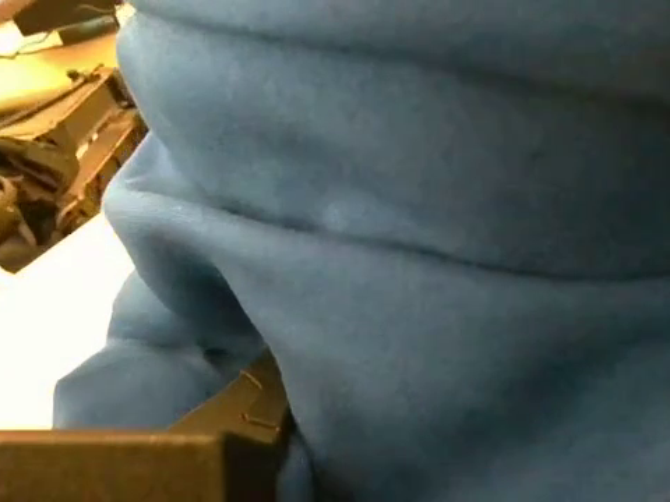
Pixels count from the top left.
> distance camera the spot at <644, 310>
roughly 0.063 meters
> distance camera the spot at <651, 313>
roughly 0.063 meters
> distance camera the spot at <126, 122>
roughly 0.471 meters
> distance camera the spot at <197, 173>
roughly 0.078 meters
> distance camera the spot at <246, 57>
roughly 0.067 meters
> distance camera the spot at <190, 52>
roughly 0.070 meters
